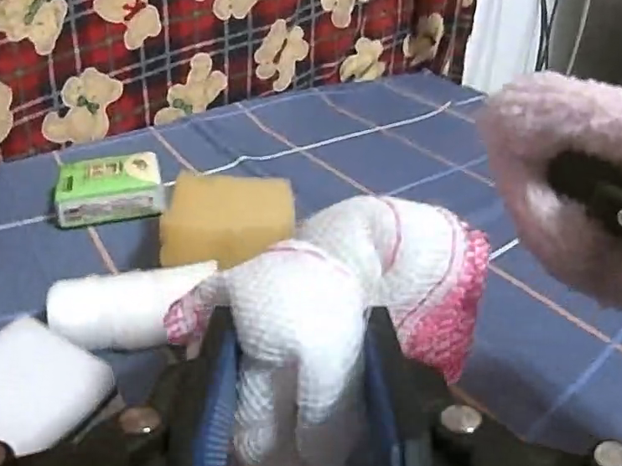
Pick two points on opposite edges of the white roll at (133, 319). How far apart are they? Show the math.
True size ~ 3.5 cm
Opposite edges: (128, 271), (137, 350)
Size in the image = sqrt((137 - 128)**2 + (350 - 271)**2) = 80 px
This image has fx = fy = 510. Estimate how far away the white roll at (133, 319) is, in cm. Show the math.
Distance = focal length * true size / size in the image = 510 * 3.5 / 80 = 22.3 cm
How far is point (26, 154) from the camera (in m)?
0.396
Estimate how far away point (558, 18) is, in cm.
75.8
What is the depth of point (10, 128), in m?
0.375
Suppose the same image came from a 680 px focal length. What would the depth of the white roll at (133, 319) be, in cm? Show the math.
Distance = focal length * true size / size in the image = 680 * 3.5 / 80 = 29.8 cm
